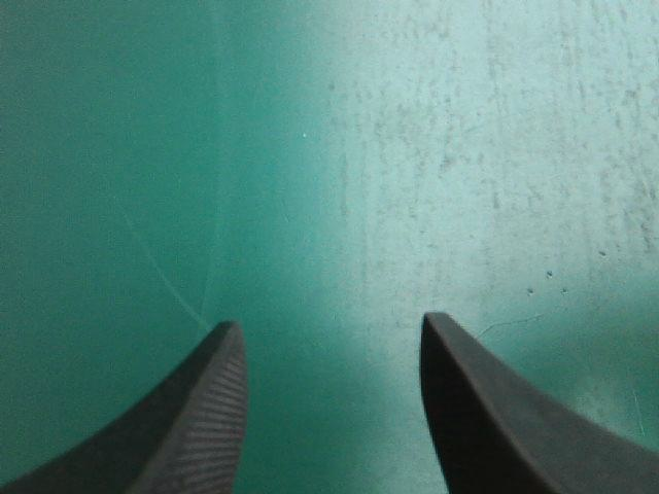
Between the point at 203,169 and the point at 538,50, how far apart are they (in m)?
0.200

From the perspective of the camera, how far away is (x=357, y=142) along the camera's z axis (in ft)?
0.924

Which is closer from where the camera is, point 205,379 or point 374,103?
point 205,379

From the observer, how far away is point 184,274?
0.266 meters

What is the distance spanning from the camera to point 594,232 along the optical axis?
0.876 ft

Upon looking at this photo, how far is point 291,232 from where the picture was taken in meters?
0.270

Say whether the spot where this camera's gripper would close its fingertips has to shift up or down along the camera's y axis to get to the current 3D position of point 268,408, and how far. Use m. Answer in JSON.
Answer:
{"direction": "down", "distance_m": 0.060}

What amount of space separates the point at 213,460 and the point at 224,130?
21.7cm

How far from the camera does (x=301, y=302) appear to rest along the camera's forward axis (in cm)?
26.2

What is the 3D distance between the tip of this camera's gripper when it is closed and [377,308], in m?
0.143

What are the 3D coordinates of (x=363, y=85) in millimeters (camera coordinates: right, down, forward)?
(22, -77, 290)

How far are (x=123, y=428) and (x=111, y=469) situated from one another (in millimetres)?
12

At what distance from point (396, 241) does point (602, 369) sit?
11.7cm

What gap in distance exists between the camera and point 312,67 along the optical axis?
29.3 cm

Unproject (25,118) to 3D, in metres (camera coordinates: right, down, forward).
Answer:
(-0.168, -0.058, 0.288)

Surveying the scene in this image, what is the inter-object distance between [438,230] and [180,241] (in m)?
0.136

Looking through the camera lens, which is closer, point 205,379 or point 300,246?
point 205,379

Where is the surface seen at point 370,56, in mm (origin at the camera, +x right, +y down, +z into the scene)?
(26, -95, 294)

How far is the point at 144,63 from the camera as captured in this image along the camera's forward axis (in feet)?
0.969

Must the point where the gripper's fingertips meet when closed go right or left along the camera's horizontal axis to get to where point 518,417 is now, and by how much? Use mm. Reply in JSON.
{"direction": "right", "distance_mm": 26}

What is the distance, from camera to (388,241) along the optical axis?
0.880 ft

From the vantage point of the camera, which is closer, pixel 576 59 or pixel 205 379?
pixel 205 379

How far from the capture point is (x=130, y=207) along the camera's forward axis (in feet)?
0.903

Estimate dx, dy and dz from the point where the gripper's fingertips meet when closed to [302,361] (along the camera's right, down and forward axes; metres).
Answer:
(-0.013, 0.039, 0.135)

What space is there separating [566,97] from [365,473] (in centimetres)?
22.5
